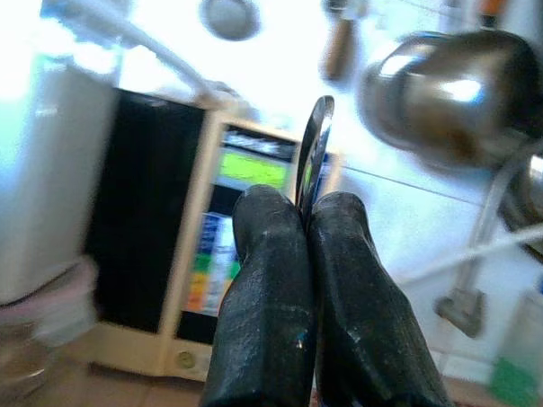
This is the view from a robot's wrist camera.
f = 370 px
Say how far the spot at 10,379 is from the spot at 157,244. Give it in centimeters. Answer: 15.0 centimeters
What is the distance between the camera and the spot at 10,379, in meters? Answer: 0.213 meters
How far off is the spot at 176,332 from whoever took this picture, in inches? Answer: 13.9 inches
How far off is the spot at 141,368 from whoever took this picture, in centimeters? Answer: 35.5 centimeters
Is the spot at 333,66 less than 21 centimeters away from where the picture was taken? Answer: No
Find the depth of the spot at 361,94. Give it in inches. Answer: 19.2 inches
